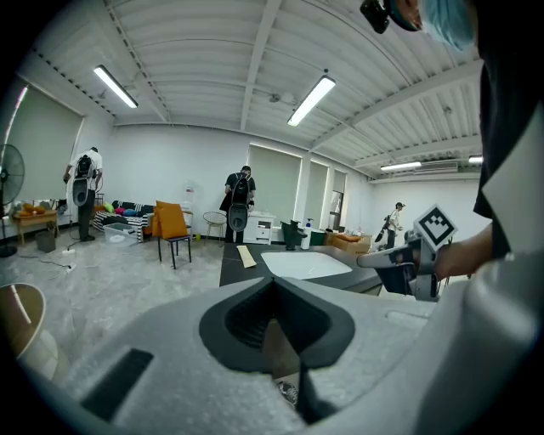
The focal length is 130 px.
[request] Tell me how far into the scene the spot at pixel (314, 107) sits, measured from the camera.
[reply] about 1.71 m
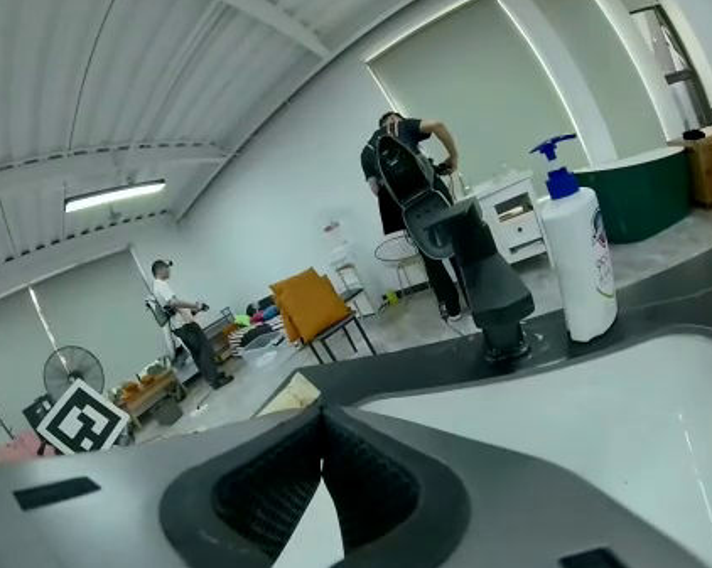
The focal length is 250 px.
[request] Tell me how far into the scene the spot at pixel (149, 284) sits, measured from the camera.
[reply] about 3.36 m
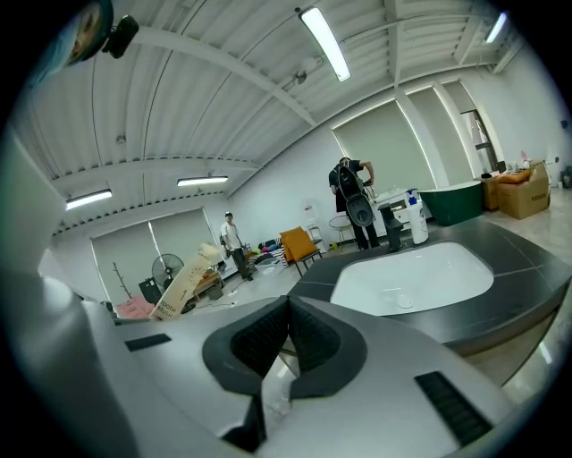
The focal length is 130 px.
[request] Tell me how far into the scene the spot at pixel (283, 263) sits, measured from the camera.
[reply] about 3.19 m
